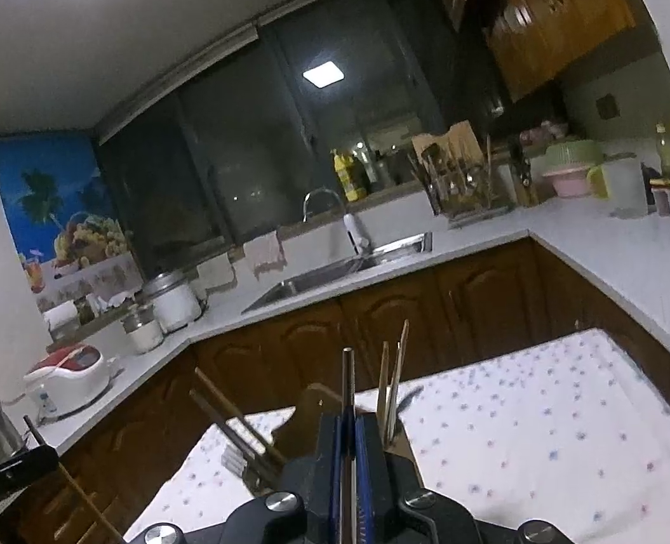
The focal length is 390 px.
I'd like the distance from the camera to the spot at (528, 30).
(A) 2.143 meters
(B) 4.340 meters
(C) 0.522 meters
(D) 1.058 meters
(D)

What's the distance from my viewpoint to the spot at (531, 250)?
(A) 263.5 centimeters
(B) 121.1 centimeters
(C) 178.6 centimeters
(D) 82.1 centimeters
(B)

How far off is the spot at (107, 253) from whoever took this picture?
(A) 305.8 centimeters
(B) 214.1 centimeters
(B)

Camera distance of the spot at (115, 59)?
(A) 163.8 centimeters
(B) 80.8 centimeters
(A)

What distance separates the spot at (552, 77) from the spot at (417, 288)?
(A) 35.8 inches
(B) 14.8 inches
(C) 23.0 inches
(A)

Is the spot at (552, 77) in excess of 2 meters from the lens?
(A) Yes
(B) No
(B)

